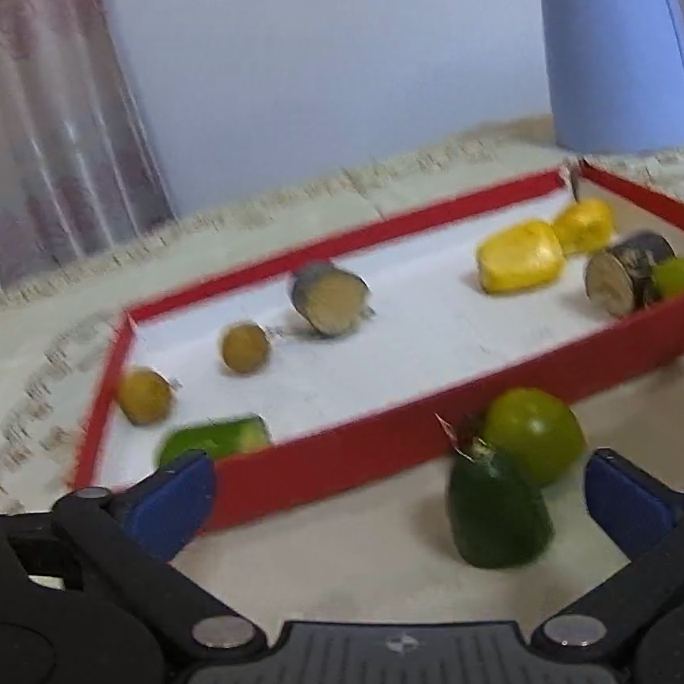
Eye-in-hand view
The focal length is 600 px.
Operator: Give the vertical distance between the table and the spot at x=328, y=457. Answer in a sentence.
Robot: It's 2.3 centimetres up.
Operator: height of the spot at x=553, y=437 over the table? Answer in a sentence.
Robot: It's 2.3 centimetres up.
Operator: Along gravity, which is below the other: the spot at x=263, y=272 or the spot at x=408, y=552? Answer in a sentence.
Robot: The spot at x=408, y=552 is lower.
